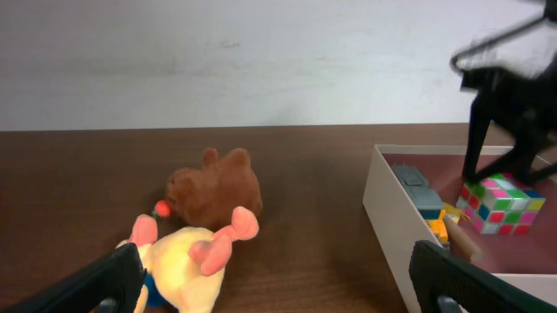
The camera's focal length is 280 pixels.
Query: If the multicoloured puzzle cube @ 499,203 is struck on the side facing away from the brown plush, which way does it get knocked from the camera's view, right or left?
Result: left
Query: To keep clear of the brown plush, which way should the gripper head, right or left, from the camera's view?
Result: right
